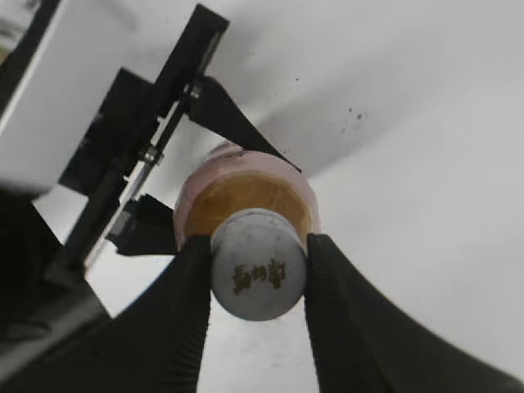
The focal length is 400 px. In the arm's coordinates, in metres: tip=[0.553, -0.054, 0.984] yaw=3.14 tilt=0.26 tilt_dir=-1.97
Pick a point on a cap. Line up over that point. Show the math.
Cap: at (258, 274)
Where the gripper would land: (260, 265)
Offset right in the picture ≈ -0.002 m
Offset up in the picture ≈ 0.002 m
Picture right, in the arm's axes = (cos(yaw), sin(yaw)) = (cos(3.14), sin(3.14)) = (-1.000, 0.002)
Picture up, in the arm's axes = (-sin(yaw), cos(yaw)) = (-0.002, -1.000)
Move = offset right × picture right + offset up × picture up = -0.002 × (-1.000, 0.002) + 0.002 × (-0.002, -1.000) = (0.002, -0.002) m
Goal = tip + move = (0.553, -0.054) + (0.002, -0.002) = (0.555, -0.056) m
Length of the move = √(0.002² + (-0.002)²) = 0.003 m
Lined up to begin with (within 0.02 m)? 0.003 < 0.02, so yes
